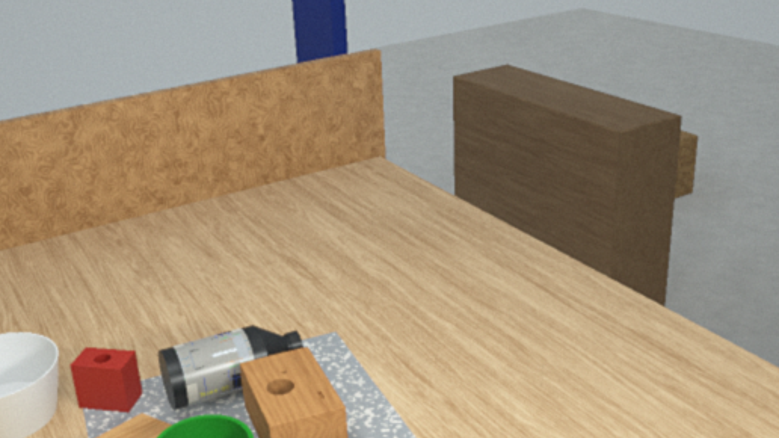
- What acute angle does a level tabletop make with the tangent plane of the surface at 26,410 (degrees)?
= 78
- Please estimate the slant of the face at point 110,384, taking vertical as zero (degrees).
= 0
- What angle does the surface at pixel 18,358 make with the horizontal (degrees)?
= 78
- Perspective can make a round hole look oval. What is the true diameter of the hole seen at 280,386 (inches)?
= 1
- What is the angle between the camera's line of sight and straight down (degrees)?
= 66
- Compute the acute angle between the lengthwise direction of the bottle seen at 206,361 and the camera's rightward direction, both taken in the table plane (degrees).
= 27
